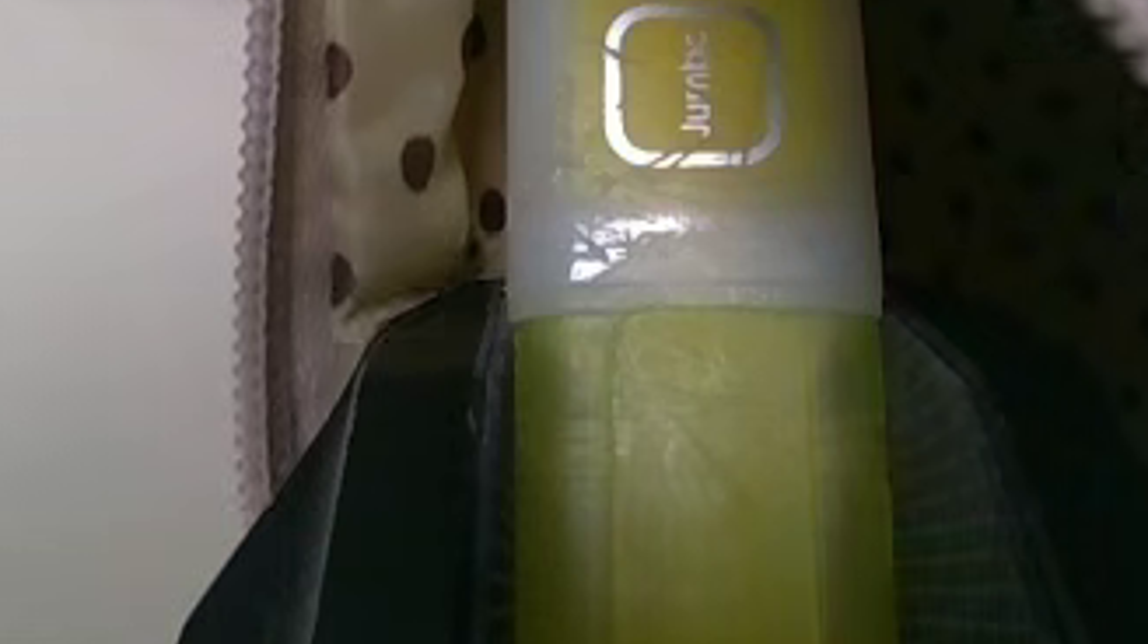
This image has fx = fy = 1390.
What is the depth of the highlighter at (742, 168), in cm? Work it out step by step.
Real span ~ 2.4 cm
Edges: (510, 172), (871, 167)
Span in pixels = sqrt((871 - 510)**2 + (172 - 167)**2) = 361 px
Depth = focal length * real span / span in pixels = 1390 * 2.4 / 361 = 9.2 cm
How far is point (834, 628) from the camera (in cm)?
8.4
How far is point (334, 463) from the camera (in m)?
0.07
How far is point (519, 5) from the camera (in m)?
0.10
